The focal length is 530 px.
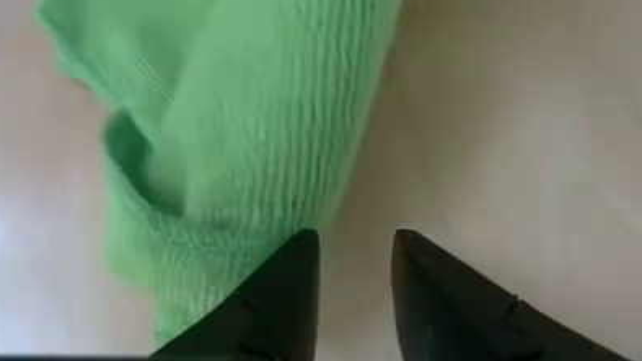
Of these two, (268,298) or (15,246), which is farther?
(15,246)

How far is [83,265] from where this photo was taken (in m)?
0.195

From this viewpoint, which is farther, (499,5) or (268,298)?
(499,5)

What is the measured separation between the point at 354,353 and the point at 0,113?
0.215 m

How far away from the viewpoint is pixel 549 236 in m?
0.119

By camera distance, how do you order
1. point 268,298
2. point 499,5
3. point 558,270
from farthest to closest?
point 499,5 → point 558,270 → point 268,298

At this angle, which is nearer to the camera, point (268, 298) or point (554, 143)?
point (268, 298)

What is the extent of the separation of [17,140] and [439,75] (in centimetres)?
19.8

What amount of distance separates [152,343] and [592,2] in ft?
0.521

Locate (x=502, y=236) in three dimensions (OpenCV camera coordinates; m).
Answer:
(0.042, 0.013, 0.123)

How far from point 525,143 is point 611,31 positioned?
0.105ft

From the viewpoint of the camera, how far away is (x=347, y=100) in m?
0.125

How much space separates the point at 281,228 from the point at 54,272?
0.404 feet

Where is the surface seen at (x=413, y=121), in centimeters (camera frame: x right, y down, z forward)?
(2.4, -1.6, 14.1)

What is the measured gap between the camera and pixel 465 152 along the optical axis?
0.434 ft

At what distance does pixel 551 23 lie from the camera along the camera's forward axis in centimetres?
12.8

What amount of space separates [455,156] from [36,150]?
0.185 m

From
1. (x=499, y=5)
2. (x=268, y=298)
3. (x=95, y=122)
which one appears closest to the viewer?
(x=268, y=298)

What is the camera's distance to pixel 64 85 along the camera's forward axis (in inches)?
8.98

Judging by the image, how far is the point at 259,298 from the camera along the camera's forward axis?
73 millimetres

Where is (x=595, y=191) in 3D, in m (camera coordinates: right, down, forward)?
(0.060, 0.002, 0.116)

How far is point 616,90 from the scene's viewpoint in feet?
0.387

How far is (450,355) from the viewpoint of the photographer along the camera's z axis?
0.073m
